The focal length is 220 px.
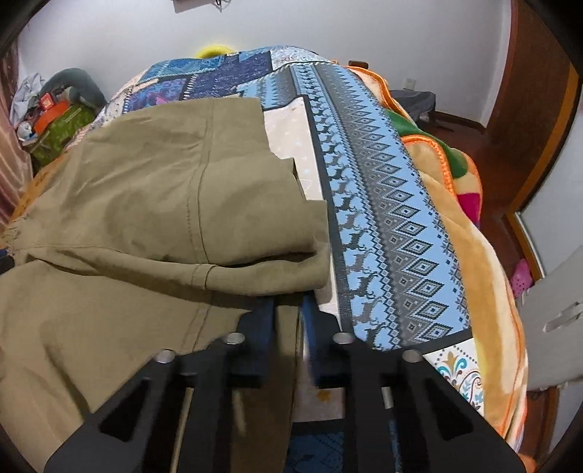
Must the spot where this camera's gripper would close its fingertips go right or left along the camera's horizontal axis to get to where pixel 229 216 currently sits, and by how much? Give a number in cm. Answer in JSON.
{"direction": "left", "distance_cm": 3.2}

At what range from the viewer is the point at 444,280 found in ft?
0.388

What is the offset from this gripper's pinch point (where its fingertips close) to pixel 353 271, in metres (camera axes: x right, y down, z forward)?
(0.041, -0.018, 0.003)

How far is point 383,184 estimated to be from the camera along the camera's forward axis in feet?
0.536

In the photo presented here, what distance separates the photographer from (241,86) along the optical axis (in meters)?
0.314

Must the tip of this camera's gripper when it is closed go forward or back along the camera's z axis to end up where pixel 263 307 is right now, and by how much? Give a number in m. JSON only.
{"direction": "back", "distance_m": 0.023}

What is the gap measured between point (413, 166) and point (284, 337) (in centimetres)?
17.4

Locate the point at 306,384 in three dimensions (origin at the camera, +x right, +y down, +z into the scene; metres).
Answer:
(0.011, 0.070, 0.094)

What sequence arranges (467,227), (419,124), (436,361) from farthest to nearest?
1. (419,124)
2. (467,227)
3. (436,361)

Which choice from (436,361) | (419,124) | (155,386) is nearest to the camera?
(155,386)

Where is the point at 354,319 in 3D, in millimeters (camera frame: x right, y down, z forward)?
(39, 44, 116)

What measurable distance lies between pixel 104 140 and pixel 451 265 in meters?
0.329

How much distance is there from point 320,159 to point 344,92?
0.132 metres

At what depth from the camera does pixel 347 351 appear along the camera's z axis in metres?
0.071

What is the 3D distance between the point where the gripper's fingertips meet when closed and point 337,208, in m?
0.077

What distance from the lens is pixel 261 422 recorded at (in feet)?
0.263

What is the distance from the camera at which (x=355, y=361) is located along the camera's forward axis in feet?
0.214

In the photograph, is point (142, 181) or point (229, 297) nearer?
point (229, 297)

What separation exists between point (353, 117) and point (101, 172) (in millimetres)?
260

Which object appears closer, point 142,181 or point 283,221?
point 283,221

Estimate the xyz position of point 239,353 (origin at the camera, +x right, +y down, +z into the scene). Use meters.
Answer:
(-0.017, 0.041, 0.074)

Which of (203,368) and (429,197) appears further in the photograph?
(429,197)

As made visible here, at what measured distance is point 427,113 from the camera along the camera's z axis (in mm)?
1004

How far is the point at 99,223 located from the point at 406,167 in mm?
253

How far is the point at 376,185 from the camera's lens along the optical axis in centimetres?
16.4

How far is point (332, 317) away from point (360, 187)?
0.110 meters

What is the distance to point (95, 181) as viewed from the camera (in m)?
0.146
